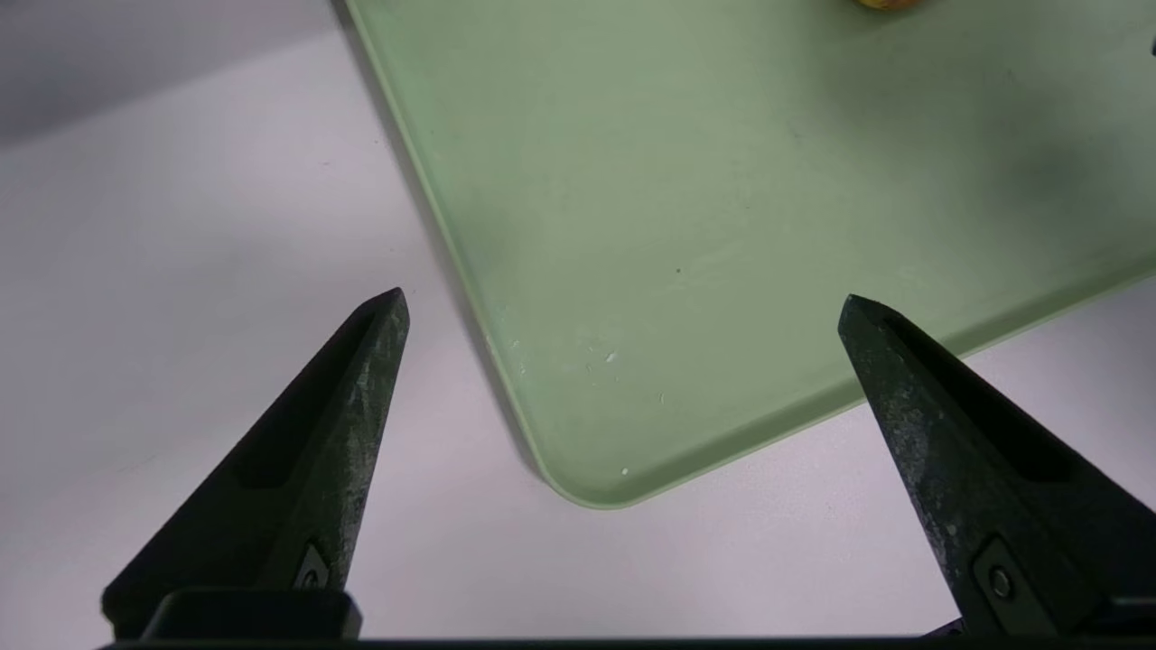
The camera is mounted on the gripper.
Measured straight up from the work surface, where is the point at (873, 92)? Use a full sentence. Measured up from the work surface, the point at (873, 92) is at 0.0 centimeters.
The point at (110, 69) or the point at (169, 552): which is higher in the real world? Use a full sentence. The one that's higher is the point at (169, 552).
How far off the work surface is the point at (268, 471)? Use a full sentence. Measured up from the work surface, the point at (268, 471) is at 17.1 centimeters.
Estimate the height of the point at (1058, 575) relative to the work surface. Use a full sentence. The point at (1058, 575) is 19.8 centimeters above the work surface.
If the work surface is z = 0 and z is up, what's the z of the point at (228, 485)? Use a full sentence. The point at (228, 485) is 17.3 centimeters above the work surface.
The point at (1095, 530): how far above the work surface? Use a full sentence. Measured up from the work surface, the point at (1095, 530) is at 19.7 centimeters.
